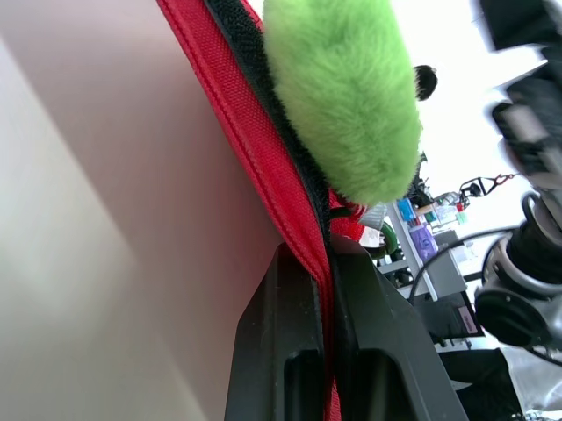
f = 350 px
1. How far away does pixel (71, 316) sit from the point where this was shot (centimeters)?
8.1
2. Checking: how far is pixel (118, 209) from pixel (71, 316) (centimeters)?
3.2
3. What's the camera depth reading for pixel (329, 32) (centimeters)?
5.5
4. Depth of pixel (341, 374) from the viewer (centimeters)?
6.3
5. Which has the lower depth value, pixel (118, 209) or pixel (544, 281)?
pixel (118, 209)
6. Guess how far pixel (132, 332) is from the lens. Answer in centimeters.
9.0
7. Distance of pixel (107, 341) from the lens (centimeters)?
8.5
